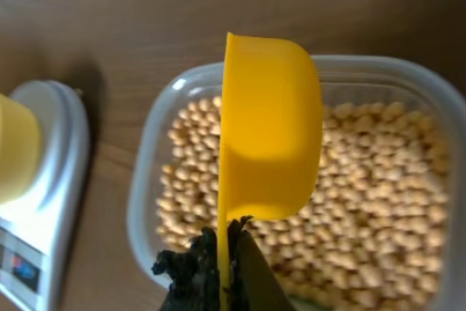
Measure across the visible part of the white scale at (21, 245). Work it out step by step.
Real size ≈ 22.0 cm
Edge pixels: (10, 300), (56, 82)
Apparent size = √((56 - 10)² + (300 - 82)²) = 223 px
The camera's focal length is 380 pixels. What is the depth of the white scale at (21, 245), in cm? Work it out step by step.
Depth = focal length × real size / apparent size = 380 × 22.0 / 223 = 37.5 cm
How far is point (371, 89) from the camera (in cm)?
15.7
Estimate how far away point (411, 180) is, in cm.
15.0
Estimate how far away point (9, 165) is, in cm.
31.7
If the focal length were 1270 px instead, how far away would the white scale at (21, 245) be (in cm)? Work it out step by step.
Depth = focal length × real size / apparent size = 1270 × 22.0 / 223 = 125.3 cm
